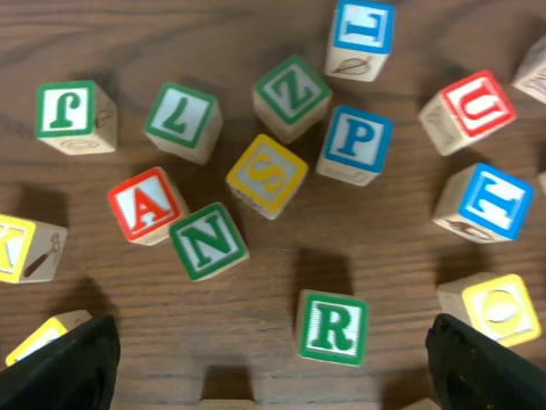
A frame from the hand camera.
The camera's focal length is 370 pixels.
[request] If the picture were gradually cropped from its right side, which of the green block at <331, 313> or the yellow block at <0, 235> would survive longer?
[a] the yellow block [b] the green block
[reply] [a]
[request] To stop the green block at <331, 313> from being pushed sideways into the yellow block at <0, 235>, which side of the green block at <331, 313> should a stopper go on, left or right, as the camera sees it?
[a] right [b] left
[reply] [b]
[request] Ranking the objects by how close they appear to the image's bottom edge, closest first, does the green block at <331, 313> rank above the yellow block at <0, 235>?
[a] yes [b] no
[reply] [a]
